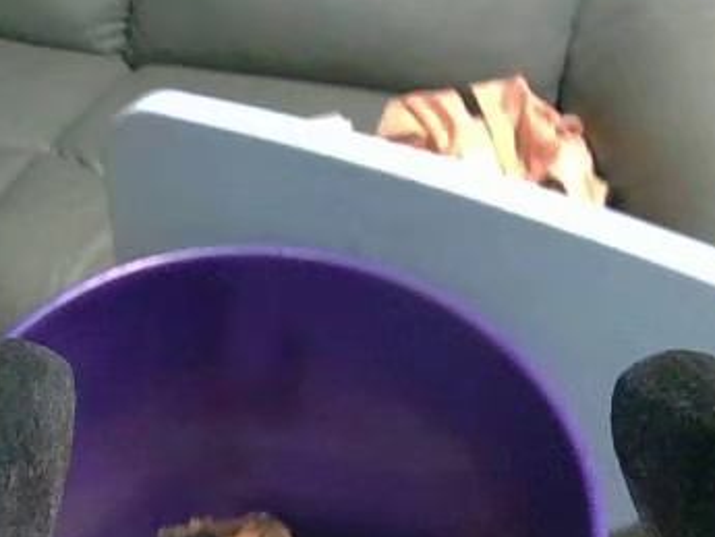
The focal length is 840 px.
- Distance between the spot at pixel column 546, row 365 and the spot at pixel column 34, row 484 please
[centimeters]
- About 40.0 centimeters.
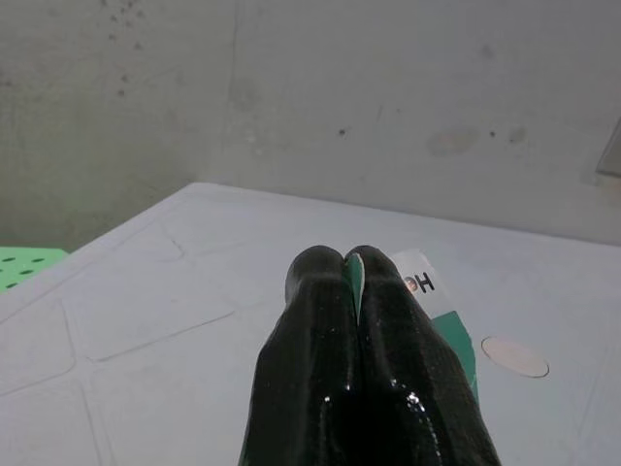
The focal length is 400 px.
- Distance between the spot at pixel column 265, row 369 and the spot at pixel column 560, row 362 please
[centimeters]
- About 31.8 centimeters.
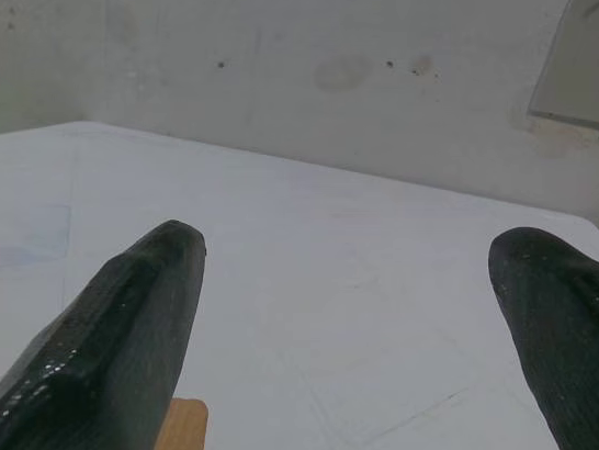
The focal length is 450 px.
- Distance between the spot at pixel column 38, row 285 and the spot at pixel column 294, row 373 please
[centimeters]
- About 17.1 centimeters.
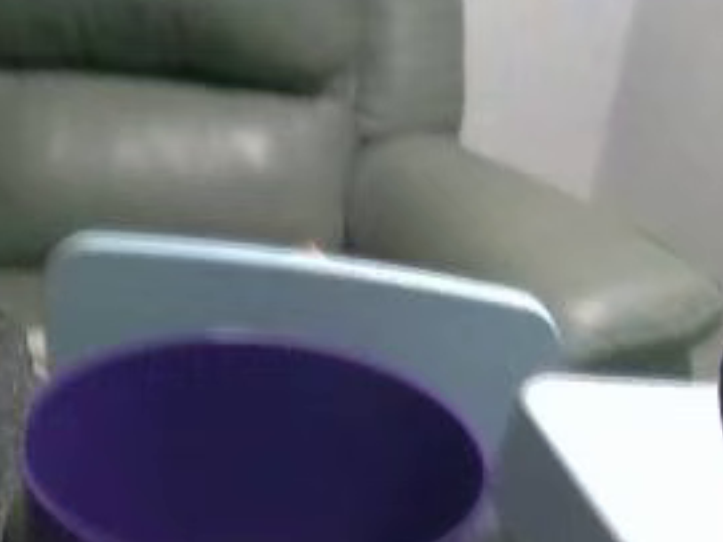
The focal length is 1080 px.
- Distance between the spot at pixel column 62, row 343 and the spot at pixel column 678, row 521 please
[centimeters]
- About 60.3 centimeters.
